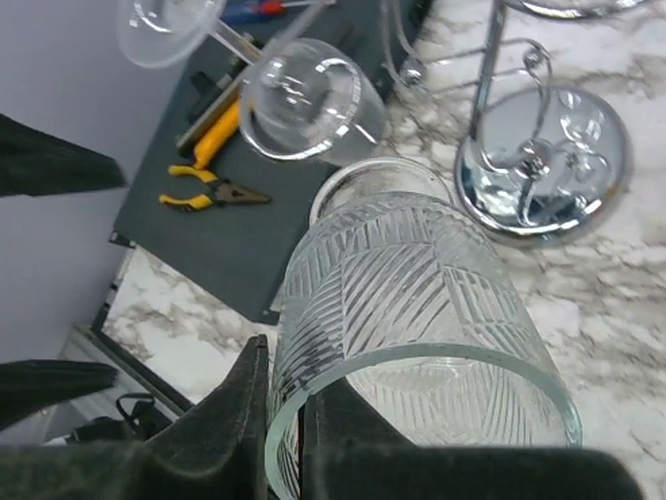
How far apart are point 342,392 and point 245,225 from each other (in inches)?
19.66

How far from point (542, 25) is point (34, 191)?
0.475m

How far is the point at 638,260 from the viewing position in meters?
0.428

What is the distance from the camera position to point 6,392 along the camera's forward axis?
171 millimetres

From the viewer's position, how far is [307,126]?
190mm

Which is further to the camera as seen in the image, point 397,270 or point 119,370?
point 119,370

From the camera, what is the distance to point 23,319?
2.314ft

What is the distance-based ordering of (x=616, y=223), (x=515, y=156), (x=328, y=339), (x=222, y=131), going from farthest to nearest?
(x=222, y=131) → (x=515, y=156) → (x=616, y=223) → (x=328, y=339)

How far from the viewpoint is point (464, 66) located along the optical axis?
54.8cm

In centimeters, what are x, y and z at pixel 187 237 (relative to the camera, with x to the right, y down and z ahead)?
(-17.4, -1.5, 62.8)

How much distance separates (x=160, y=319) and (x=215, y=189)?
0.199 meters

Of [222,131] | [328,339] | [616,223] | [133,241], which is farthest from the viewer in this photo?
[133,241]

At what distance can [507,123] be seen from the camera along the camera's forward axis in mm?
507

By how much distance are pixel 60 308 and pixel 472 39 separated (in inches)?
25.21

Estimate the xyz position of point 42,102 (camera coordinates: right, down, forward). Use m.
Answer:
(-0.351, -0.179, 0.635)

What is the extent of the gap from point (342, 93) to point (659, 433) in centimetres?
37.0

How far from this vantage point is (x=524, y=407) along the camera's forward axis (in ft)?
0.425

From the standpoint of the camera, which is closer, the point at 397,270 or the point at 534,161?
the point at 397,270

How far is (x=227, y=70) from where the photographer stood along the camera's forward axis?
0.650 meters

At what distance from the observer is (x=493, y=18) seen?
324 mm

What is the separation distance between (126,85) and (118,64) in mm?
29

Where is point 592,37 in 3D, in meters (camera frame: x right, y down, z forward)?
(0.233, -0.191, 0.490)

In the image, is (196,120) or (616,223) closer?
(616,223)
